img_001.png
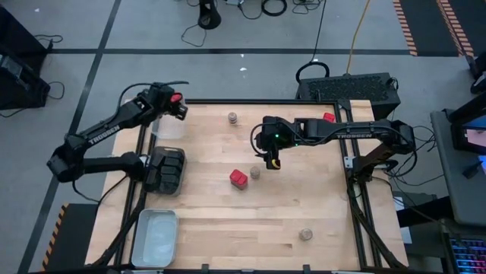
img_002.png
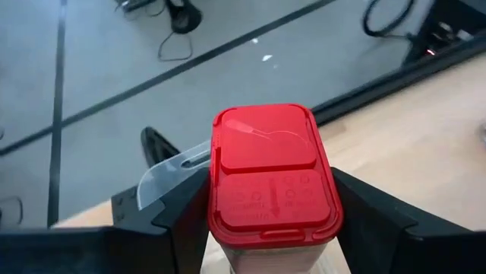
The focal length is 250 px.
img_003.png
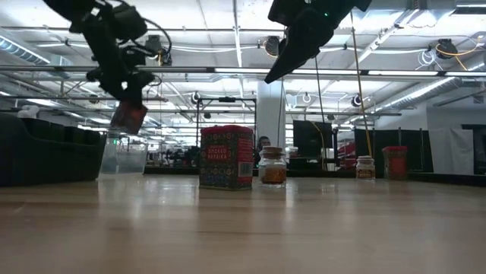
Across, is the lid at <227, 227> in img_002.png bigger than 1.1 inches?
Yes
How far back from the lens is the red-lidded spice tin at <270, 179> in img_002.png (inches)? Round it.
3 inches
